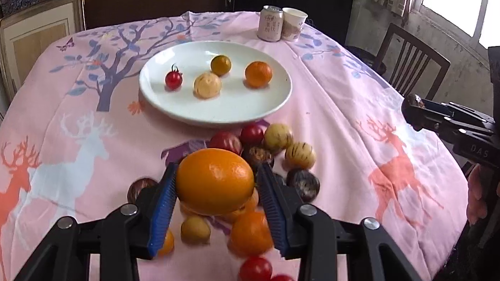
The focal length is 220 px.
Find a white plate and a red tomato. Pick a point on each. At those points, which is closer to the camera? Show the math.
White plate: at (239, 103), depth ≈ 34.9 cm
Red tomato: at (255, 271), depth ≈ 15.4 cm
Depths: 15.4 < 34.9
Answer: red tomato
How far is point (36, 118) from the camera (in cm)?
28.9
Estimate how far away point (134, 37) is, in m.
0.54
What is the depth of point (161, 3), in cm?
109.8
